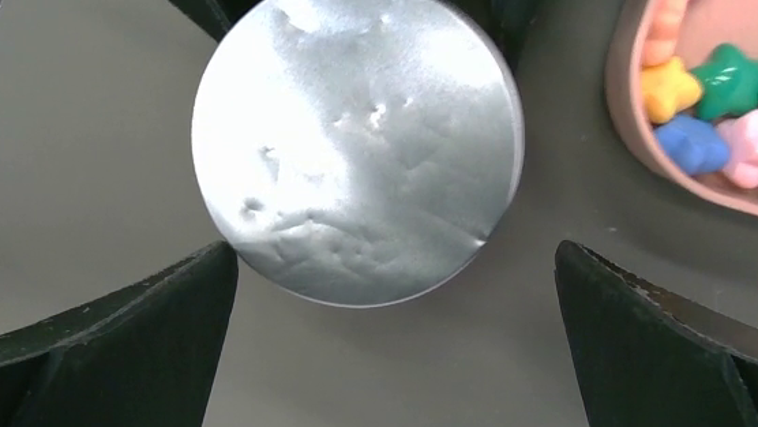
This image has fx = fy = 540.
Report the depth value at the dented silver lid.
Answer:
Roughly 127 mm.
Would the dented silver lid go between two walls 40 mm apart? Return a boolean.
Answer:
False
